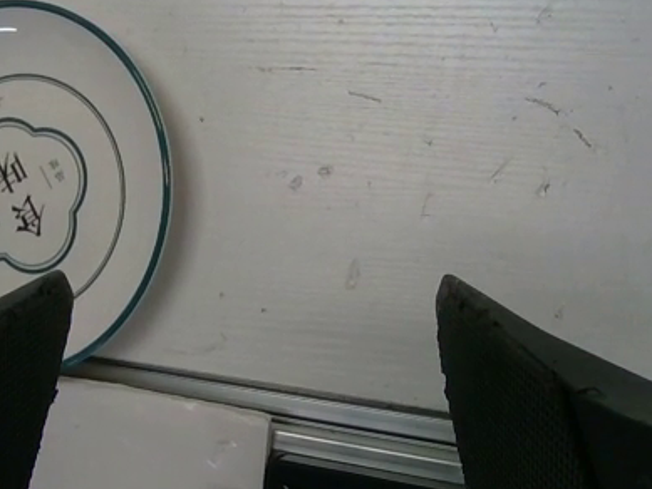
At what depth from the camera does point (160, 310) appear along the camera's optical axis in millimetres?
335

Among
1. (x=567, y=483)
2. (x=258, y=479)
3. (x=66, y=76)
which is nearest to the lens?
(x=567, y=483)

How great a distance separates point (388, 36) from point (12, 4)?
0.645 feet

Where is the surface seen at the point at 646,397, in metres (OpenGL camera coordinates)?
(0.039, -0.018, -0.083)

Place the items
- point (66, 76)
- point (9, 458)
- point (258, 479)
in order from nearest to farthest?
point (9, 458), point (258, 479), point (66, 76)

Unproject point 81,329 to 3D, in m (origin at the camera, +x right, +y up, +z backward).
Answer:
(-0.128, -0.044, -0.336)

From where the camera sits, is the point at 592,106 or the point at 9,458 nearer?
the point at 9,458

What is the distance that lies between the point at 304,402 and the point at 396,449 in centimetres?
4.8

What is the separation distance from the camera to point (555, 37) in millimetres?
288

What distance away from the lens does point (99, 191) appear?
337 mm

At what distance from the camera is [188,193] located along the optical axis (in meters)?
0.329

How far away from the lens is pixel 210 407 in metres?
0.325

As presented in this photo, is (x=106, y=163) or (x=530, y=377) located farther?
(x=106, y=163)

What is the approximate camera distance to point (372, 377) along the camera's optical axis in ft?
1.024

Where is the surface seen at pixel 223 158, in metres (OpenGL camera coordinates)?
(-0.051, 0.043, -0.324)

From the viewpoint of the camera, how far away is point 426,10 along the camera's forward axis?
0.982 ft

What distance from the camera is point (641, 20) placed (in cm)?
28.0

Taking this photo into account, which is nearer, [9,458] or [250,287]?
[9,458]

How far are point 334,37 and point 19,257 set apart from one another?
206mm

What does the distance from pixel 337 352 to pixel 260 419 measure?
0.050 m

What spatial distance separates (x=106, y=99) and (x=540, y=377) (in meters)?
0.299

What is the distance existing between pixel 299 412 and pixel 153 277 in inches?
3.95

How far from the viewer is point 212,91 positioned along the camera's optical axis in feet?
1.063
